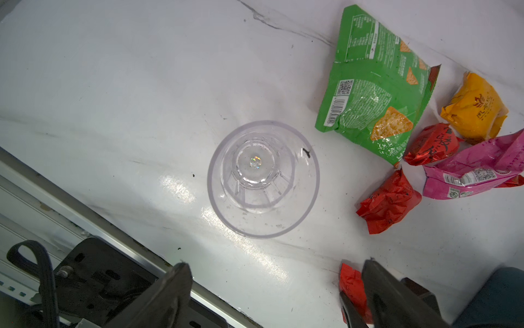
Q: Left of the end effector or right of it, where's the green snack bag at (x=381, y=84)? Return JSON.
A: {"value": "right"}
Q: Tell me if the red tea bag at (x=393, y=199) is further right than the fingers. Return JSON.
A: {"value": true}
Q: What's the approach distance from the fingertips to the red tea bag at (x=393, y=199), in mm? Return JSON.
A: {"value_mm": 127}
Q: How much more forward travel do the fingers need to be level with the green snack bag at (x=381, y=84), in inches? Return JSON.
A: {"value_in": 5.5}
